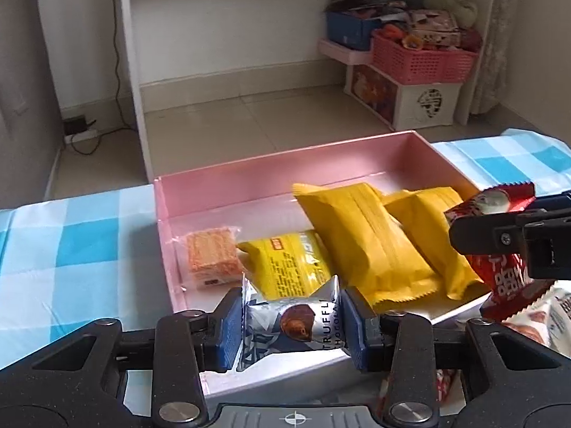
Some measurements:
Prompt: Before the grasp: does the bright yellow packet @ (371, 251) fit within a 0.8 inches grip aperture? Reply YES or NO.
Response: NO.

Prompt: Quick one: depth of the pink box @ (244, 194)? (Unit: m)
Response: Roughly 0.347 metres.

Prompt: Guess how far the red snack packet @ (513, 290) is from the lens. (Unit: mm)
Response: Roughly 160 millimetres.

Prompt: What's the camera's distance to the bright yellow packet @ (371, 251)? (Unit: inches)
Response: Roughly 10.1 inches.

